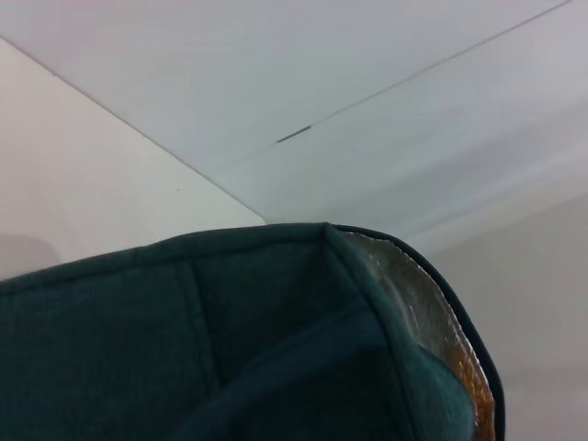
> What's the z-distance of the spot at pixel [422, 224] from the camera? [centimetres] A rough figure will do. Write numbers in words.
one hundred seventeen centimetres
> Let me know whether the spot at pixel [187, 167] is farther from the camera than 51 centimetres.
yes
> What is the true 3D distance from the spot at pixel [422, 224] to the spot at pixel [187, 167]? [centimetres] A rough figure will do. Write numbers in words.
sixty-six centimetres
